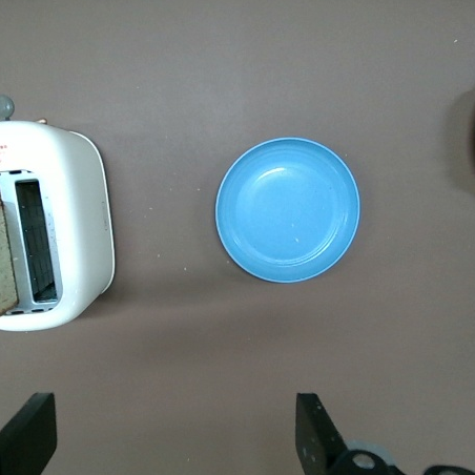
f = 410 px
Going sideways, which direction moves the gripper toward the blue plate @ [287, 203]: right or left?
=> right
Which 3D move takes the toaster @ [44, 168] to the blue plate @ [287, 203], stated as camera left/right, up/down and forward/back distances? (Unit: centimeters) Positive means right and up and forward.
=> (27.9, -1.8, 16.3)
